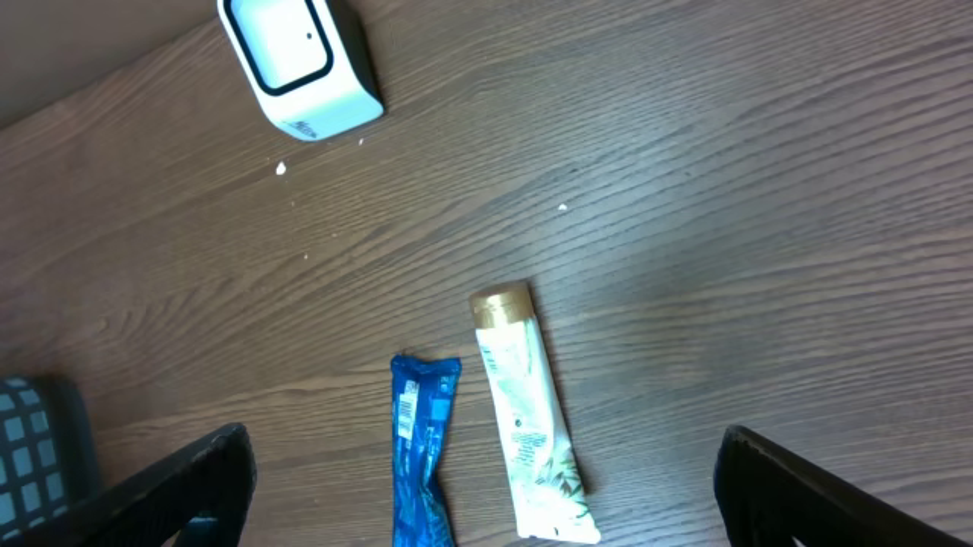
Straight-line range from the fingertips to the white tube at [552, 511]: 32.9 cm.
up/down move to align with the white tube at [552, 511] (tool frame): Down by 25.7 cm.
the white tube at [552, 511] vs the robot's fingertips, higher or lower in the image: Lower.
